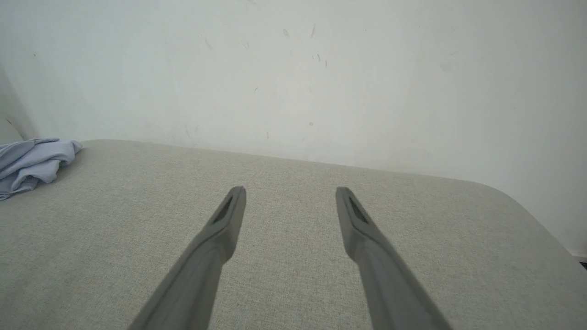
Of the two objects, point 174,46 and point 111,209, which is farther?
point 174,46

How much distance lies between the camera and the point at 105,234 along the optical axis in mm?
290

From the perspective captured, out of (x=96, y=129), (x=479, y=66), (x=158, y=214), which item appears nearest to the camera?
(x=158, y=214)

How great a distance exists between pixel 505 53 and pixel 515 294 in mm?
470

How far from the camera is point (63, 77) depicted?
710 millimetres

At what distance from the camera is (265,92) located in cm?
59.9

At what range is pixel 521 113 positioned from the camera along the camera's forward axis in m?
0.495

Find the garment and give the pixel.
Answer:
[27, 165]

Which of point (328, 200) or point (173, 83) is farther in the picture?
point (173, 83)

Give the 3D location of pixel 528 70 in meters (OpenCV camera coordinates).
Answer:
(0.501, -0.199, 0.451)

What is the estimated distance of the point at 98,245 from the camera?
27.6cm

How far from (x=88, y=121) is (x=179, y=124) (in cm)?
38.4

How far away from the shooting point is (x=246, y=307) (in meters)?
0.223

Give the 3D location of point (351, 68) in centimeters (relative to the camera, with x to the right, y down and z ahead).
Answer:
(13.7, -22.4, 52.5)

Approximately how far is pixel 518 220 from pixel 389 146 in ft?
0.989

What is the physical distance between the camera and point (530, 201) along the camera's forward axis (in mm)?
591

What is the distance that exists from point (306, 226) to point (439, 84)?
1.484 feet

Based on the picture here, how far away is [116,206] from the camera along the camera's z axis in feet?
1.098
